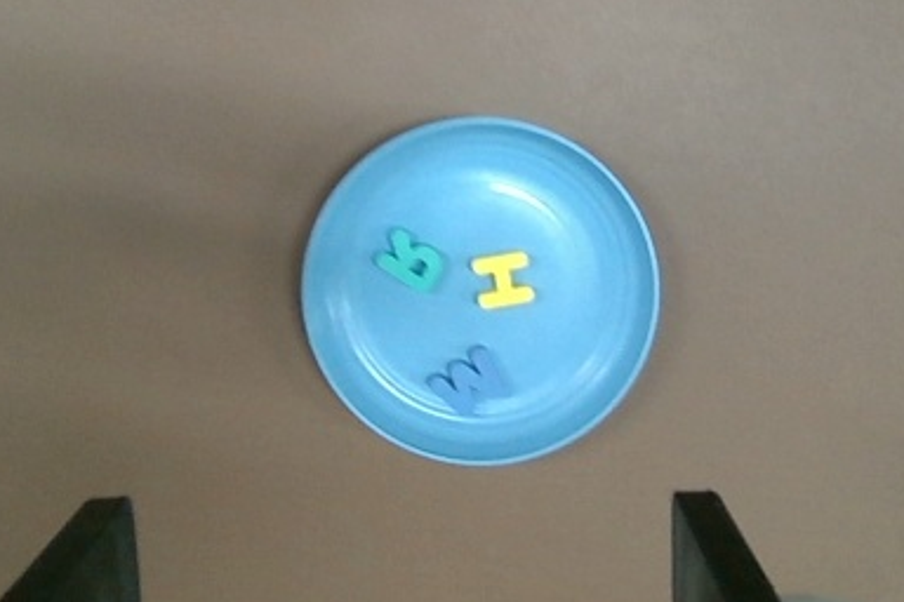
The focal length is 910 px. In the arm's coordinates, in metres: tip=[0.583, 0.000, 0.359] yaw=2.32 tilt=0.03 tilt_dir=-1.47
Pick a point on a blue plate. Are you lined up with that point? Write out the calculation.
Blue plate: at (479, 259)
Where the gripper would land: (455, 218)
Offset right in the picture ≈ 0.014 m
Offset up in the picture ≈ -0.024 m
Picture right, in the arm's axes = (cos(yaw), sin(yaw)) = (cos(2.32), sin(2.32)) = (-0.681, 0.732)
Picture up, in the arm's axes = (-sin(yaw), cos(yaw)) = (-0.732, -0.681)
Move = offset right * picture right + offset up * picture up = 0.014 * (-0.681, 0.732) + (-0.024) * (-0.732, -0.681) = (0.008, 0.027) m
New position = tip + move = (0.583, 0.000) + (0.008, 0.027) = (0.591, 0.027) m
Distance to move = sqrt(0.008^2 + 0.027^2) = 0.028 m
Lined up (within 0.02 m)? 0.028 >= 0.02, so no
